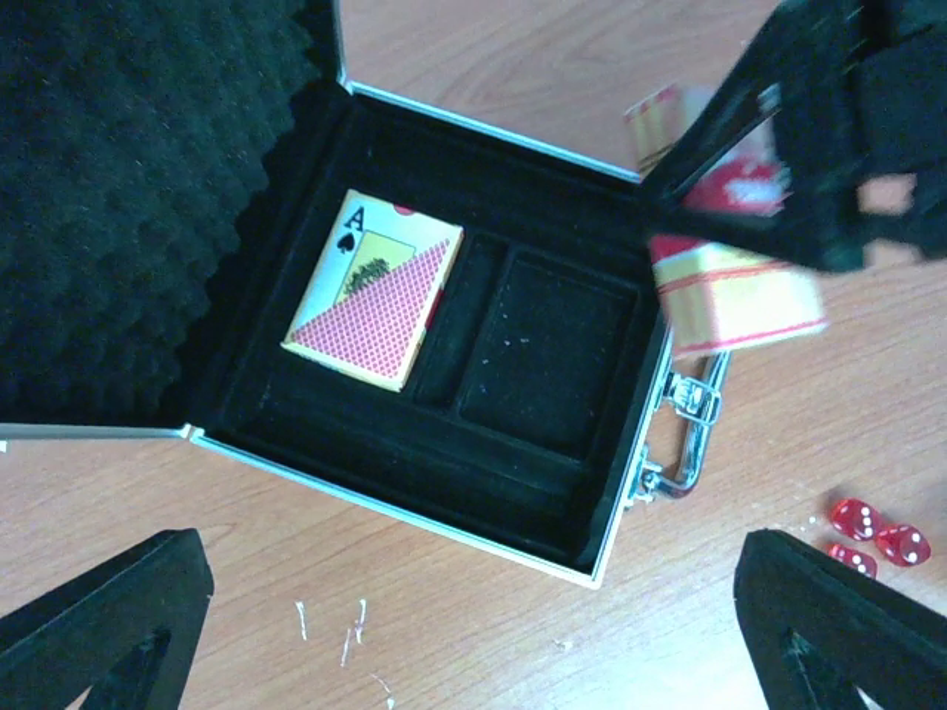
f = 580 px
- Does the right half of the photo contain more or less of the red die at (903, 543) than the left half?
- more
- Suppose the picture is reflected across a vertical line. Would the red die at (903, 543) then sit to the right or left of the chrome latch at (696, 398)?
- left
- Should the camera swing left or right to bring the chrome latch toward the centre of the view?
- right
